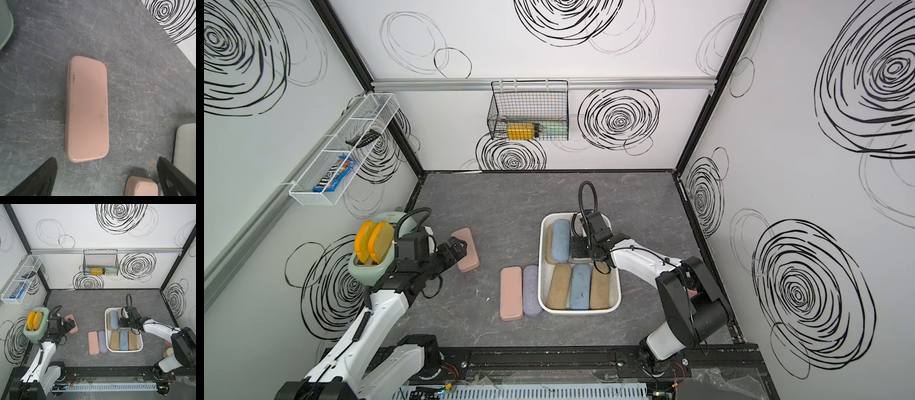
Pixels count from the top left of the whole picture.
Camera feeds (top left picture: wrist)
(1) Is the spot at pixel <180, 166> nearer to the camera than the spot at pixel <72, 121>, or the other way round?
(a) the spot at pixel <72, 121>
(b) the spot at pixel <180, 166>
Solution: (a) the spot at pixel <72, 121>
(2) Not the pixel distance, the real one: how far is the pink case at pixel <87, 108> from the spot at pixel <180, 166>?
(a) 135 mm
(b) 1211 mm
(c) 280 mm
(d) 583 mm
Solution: (c) 280 mm
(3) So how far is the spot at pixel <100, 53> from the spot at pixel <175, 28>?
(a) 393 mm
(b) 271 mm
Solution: (a) 393 mm
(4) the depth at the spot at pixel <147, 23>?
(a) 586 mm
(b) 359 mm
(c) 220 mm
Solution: (b) 359 mm
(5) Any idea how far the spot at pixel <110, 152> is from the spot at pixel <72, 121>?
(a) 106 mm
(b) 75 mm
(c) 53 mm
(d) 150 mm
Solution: (a) 106 mm
